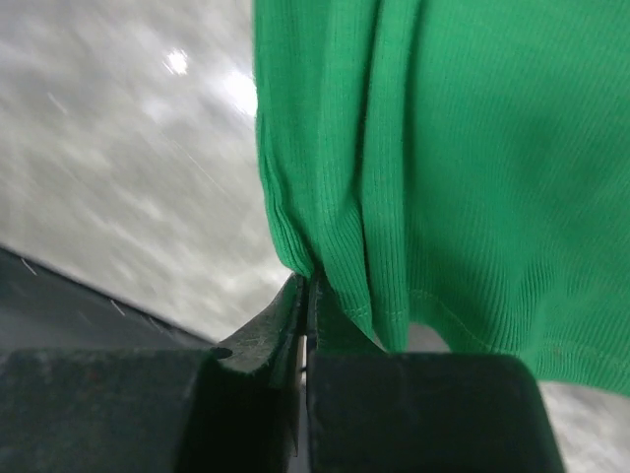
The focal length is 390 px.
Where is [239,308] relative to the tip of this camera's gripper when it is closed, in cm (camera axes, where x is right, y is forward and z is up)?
(-3.1, 1.9, -1.4)

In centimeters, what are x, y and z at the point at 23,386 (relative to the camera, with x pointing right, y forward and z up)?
(-2.5, 3.2, -1.3)

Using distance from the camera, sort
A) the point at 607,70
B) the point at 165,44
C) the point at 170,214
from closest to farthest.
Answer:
the point at 607,70, the point at 165,44, the point at 170,214

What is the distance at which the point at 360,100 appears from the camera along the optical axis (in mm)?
117

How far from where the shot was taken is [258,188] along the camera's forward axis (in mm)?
141

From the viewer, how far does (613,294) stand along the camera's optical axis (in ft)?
0.425

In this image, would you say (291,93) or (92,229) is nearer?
(291,93)

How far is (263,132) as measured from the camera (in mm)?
127

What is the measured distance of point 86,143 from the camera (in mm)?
148

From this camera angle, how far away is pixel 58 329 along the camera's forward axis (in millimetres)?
197

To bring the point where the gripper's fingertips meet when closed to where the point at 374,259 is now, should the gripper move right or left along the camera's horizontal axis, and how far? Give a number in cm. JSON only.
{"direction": "right", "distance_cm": 2.3}

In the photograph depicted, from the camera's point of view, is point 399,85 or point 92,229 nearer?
point 399,85

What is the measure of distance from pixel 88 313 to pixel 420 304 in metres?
0.158

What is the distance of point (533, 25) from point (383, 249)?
0.077 metres

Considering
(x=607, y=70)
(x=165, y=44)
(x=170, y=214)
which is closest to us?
(x=607, y=70)

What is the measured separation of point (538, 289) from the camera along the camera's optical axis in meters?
0.134

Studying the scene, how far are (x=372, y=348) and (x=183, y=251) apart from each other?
10.6cm

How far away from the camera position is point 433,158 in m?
0.123

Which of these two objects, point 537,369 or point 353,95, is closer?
point 353,95

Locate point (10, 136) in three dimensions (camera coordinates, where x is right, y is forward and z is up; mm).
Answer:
(-126, 154, 39)

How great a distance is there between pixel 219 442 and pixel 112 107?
5.37 inches

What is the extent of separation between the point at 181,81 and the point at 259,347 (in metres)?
0.096

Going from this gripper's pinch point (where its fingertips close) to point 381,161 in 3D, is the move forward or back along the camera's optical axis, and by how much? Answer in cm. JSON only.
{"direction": "back", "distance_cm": 2.8}

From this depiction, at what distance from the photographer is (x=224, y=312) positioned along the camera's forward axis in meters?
0.171

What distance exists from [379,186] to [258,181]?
0.044 metres

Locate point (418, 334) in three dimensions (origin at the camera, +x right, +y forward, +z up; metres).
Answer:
(0.039, 0.156, -0.040)

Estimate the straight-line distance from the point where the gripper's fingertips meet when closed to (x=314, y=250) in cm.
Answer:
1.7
